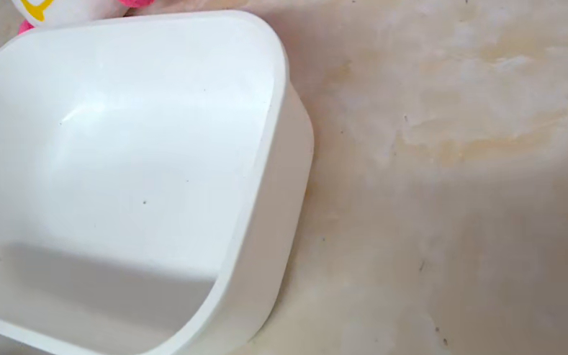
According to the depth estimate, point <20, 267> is 33.5 cm from the camera.
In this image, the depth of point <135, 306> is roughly 28.4 cm.
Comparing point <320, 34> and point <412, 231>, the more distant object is point <320, 34>.
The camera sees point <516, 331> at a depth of 19.6 cm.
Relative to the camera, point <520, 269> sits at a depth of 20.4 cm.
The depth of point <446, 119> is 24.6 cm.
